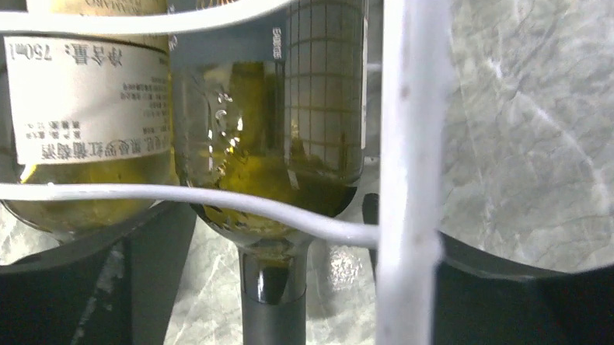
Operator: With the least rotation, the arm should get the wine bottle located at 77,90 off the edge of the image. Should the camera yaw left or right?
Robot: right
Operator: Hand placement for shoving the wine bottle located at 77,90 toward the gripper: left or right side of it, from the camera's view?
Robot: left
